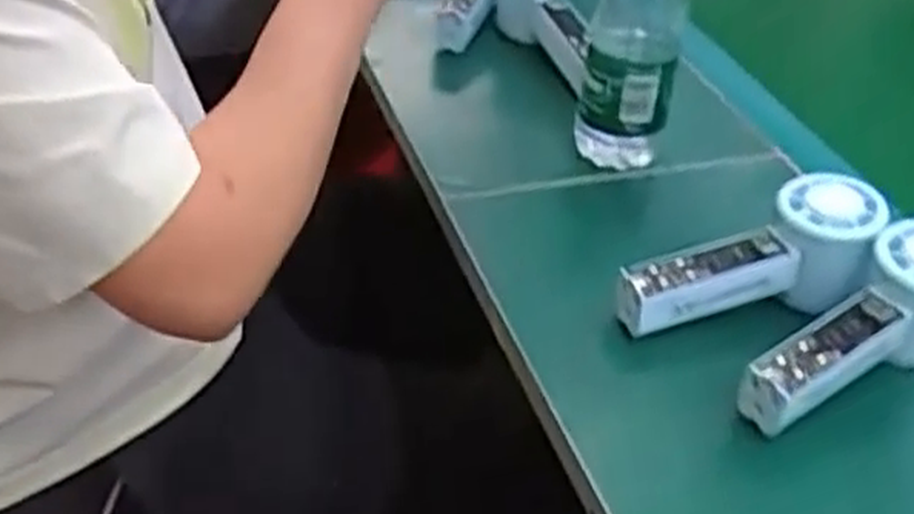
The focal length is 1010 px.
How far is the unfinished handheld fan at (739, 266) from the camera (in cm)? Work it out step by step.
Edges: (630, 336), (886, 200)
Physical size ≈ 16.3 cm
Size in the image = √((886 − 630)² + (336 − 200)²) = 290 px
Depth = focal length × physical size ÷ size in the image = 1010 × 16.3 ÷ 290 = 56.8 cm
